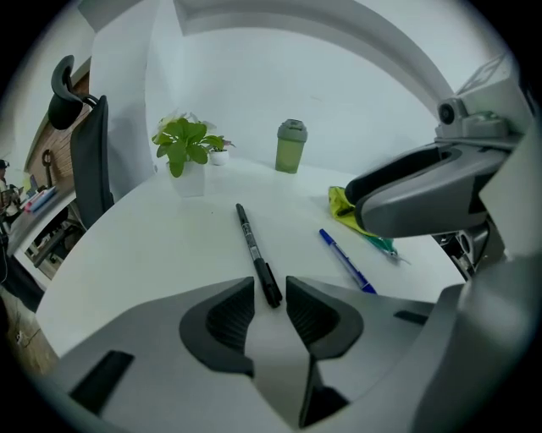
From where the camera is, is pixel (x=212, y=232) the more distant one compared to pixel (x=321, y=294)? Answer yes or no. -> Yes
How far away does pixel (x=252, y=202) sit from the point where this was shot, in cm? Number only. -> 22.5
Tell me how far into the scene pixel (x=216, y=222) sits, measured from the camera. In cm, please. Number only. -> 17.2
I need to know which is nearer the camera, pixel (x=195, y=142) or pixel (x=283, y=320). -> pixel (x=283, y=320)
